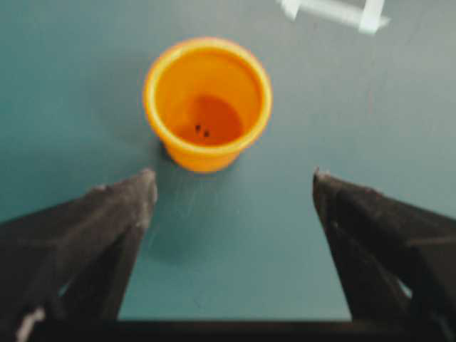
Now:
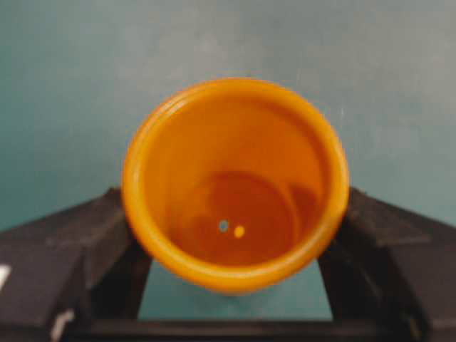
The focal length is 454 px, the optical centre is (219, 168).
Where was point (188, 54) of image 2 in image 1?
out of view
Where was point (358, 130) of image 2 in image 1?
out of view
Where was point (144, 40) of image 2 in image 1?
out of view
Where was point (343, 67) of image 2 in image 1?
out of view
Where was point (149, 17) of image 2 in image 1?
out of view
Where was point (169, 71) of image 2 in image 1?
out of view
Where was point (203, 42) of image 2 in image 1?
out of view
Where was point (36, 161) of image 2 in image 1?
out of view
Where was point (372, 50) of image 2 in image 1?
out of view
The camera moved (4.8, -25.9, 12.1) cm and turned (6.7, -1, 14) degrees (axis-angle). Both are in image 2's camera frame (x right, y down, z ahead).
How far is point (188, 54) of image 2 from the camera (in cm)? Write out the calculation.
Same point in image 1: out of view, so can't triangulate
Depth by eye: about 31.0 cm
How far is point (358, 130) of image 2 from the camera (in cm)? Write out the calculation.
Same point in image 1: out of view, so can't triangulate
Depth by eye: about 28.7 cm
